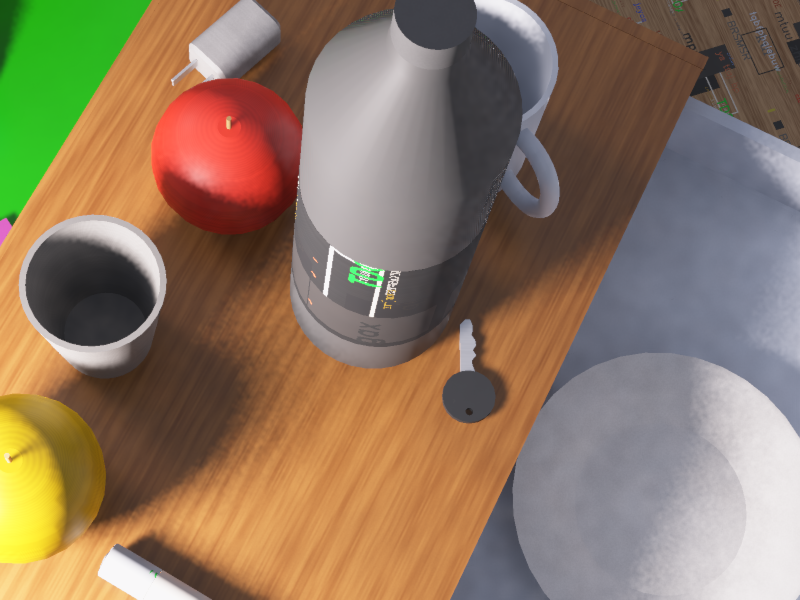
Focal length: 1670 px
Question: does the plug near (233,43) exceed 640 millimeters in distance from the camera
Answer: yes

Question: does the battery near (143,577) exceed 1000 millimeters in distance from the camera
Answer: no

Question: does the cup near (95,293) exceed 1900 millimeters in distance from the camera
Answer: no

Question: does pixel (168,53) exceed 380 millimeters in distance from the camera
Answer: yes

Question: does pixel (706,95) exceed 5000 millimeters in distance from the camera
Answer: no

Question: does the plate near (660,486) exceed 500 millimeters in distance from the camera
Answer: yes

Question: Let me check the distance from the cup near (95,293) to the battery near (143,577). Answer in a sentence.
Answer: The distance of the cup near (95,293) from the battery near (143,577) is about 154 millimeters.

